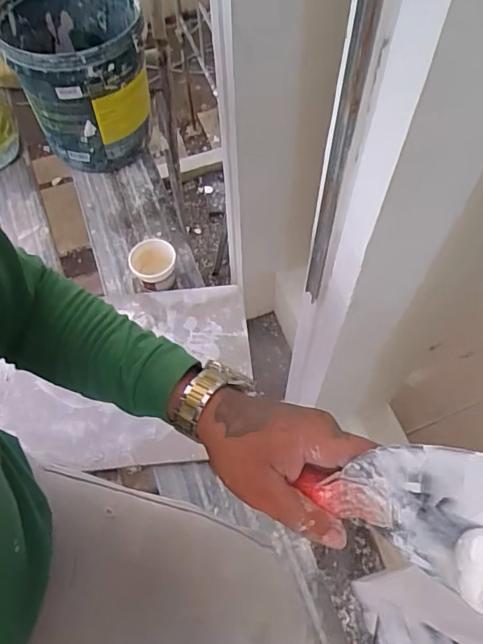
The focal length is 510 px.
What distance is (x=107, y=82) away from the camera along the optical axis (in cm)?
105.3

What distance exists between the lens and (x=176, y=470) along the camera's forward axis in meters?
0.890

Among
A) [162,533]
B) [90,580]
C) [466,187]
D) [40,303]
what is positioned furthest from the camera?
[466,187]

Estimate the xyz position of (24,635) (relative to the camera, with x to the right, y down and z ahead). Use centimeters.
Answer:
(-19.0, 27.4, 44.8)

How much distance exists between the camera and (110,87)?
106.2 cm

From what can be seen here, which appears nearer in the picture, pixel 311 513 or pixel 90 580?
pixel 311 513

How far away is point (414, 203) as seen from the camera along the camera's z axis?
103.4 centimetres

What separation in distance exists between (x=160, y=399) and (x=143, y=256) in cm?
68.8

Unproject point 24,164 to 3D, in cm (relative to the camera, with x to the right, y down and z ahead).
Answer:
(-56.3, -40.9, 129.2)

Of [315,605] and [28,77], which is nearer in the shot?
[315,605]

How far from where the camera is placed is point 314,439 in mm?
330

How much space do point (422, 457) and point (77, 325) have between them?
288 millimetres

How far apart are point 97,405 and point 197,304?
287 mm

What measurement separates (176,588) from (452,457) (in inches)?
17.12

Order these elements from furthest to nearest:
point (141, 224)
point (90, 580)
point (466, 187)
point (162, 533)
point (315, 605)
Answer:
point (141, 224), point (466, 187), point (315, 605), point (162, 533), point (90, 580)

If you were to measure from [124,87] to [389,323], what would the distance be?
83.0 cm

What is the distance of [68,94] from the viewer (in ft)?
3.435

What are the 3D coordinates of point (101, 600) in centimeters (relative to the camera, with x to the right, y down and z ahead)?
(-14.8, 29.2, 54.1)

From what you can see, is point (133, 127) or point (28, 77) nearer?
point (28, 77)

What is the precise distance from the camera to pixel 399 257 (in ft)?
3.795

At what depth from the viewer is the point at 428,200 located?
1.018m

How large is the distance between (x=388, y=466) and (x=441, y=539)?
0.056 meters

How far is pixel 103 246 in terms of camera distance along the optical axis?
114.0cm
